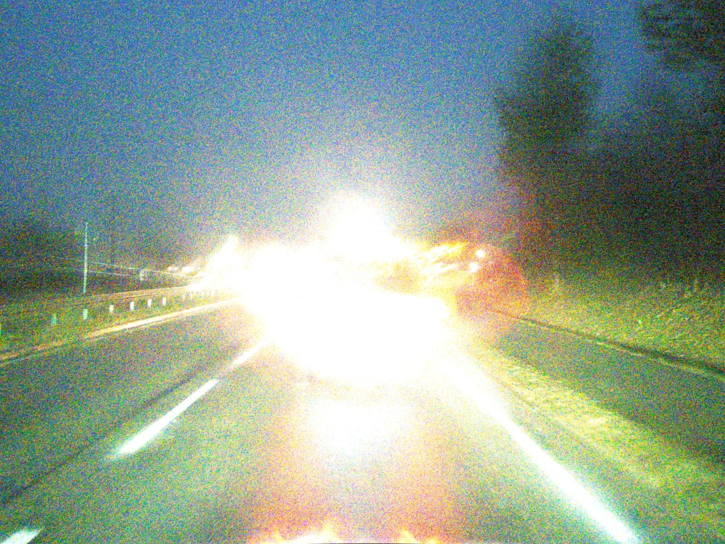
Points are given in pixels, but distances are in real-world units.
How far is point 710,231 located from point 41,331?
14.8 metres

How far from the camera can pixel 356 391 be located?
30.1 feet

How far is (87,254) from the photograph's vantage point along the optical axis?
18.7 metres

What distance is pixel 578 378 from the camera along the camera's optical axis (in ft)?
32.5

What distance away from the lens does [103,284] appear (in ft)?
144

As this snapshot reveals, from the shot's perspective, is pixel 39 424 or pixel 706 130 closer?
pixel 39 424

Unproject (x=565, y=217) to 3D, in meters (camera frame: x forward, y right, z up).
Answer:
(28.51, 7.91, 2.02)

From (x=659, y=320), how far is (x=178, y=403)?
511 inches

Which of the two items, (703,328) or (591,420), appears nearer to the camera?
(591,420)

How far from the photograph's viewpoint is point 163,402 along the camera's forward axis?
8.56 metres

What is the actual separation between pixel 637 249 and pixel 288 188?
18.9 m

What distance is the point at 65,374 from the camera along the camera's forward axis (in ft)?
34.3

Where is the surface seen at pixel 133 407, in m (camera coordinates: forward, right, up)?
(8.22, -2.57, -1.45)

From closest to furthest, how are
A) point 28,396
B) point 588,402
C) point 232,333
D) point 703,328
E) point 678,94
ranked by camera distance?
point 588,402
point 28,396
point 703,328
point 232,333
point 678,94

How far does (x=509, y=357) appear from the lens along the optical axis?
40.4 ft

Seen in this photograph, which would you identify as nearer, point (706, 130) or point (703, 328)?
point (703, 328)

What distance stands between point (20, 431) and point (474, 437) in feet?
14.1

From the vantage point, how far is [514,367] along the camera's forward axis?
10978 millimetres

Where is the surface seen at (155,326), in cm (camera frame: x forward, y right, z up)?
(2009, -567, -141)

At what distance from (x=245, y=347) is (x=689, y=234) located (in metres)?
13.3

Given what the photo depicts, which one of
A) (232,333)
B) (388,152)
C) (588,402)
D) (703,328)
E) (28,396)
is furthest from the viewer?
(232,333)

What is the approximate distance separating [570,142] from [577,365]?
764 inches

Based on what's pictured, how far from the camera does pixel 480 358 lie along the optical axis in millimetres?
12205
